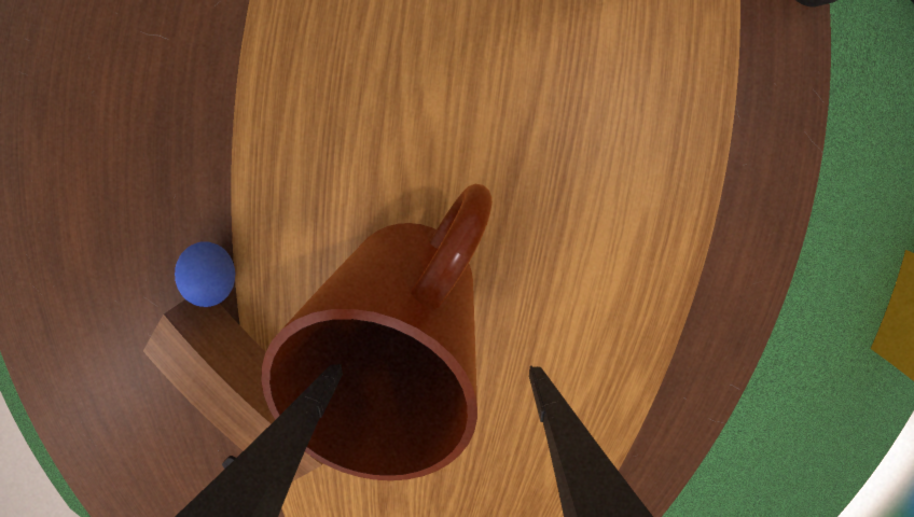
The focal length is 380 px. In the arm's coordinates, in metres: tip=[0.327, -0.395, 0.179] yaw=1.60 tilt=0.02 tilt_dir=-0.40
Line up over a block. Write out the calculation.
Block: pixel (217, 371)
Going straight down, the gripper lands at: (447, 271)
Offset right in the picture ≈ -0.134 m
Offset up in the picture ≈ -0.048 m
Picture right, in the arm's axes = (cos(yaw), sin(yaw)) = (cos(1.60), sin(1.60)) = (-0.029, 1.000)
Picture up, in the arm's axes = (-sin(yaw), cos(yaw)) = (-1.000, -0.029)
Move = offset right × picture right + offset up × picture up = -0.134 × (-0.029, 1.000) + (-0.048) × (-1.000, -0.029) = (0.052, -0.133) m
Goal = tip + move = (0.327, -0.395) + (0.052, -0.133) = (0.379, -0.528) m
Distance to move = √(0.052² + (-0.133)²) = 0.143 m
Already lined up (within 0.02 m)? 0.143 ≥ 0.02, so no
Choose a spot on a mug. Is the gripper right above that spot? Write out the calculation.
Mug: pixel (383, 366)
Going straight down, the gripper lands at: (447, 271)
Offset right in the picture ≈ -0.032 m
Offset up in the picture ≈ -0.039 m
Picture right, in the arm's axes = (cos(yaw), sin(yaw)) = (cos(1.60), sin(1.60)) = (-0.029, 1.000)
Picture up, in the arm's axes = (-sin(yaw), cos(yaw)) = (-1.000, -0.029)
Move = offset right × picture right + offset up × picture up = -0.032 × (-0.029, 1.000) + (-0.039) × (-1.000, -0.029) = (0.040, -0.031) m
Goal = tip + move = (0.327, -0.395) + (0.040, -0.031) = (0.367, -0.426) m
Distance to move = √(0.040² + (-0.031)²) = 0.051 m
Lined up (within 0.02 m)? 0.051 ≥ 0.02, so no
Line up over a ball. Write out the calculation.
Ball: pixel (205, 274)
Going straight down, the gripper lands at: (447, 271)
Offset right in the picture ≈ -0.132 m
Offset up in the picture ≈ 0.008 m
Picture right, in the arm's axes = (cos(yaw), sin(yaw)) = (cos(1.60), sin(1.60)) = (-0.029, 1.000)
Picture up, in the arm's axes = (-sin(yaw), cos(yaw)) = (-1.000, -0.029)
Move = offset right × picture right + offset up × picture up = -0.132 × (-0.029, 1.000) + 0.008 × (-1.000, -0.029) = (-0.004, -0.132) m
Goal = tip + move = (0.327, -0.395) + (-0.004, -0.132) = (0.323, -0.527) m
Distance to move = √((-0.004)² + (-0.132)²) = 0.132 m
Already lined up (within 0.02 m)? 0.132 ≥ 0.02, so no
